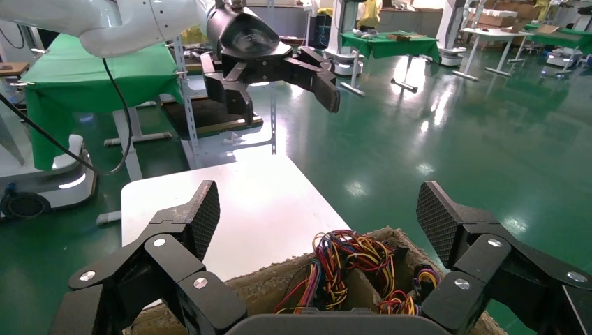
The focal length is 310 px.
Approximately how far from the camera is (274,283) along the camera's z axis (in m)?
0.400

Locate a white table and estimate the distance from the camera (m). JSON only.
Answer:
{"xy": [237, 202], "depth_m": 0.917}

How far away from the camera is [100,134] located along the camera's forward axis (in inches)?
101.57

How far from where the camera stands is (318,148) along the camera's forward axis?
2.506m

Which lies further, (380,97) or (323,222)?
(380,97)

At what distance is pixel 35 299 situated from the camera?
4.218 ft

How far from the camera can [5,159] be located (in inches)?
62.77

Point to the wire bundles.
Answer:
(342, 269)

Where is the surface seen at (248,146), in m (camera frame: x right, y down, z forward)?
(-0.288, -0.141, 1.790)

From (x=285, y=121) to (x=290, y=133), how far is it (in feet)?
0.862

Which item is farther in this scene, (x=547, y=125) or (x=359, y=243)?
(x=547, y=125)

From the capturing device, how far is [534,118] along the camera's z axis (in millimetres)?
3122

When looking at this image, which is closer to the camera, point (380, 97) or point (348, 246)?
point (348, 246)

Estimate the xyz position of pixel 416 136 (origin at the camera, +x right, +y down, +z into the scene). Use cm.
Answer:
(105.9, -30.8, 272.0)

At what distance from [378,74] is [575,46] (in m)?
3.290

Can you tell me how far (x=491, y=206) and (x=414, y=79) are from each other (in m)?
2.547

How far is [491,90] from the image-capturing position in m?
3.786

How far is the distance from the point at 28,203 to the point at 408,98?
3.412m

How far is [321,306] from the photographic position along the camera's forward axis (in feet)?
1.322
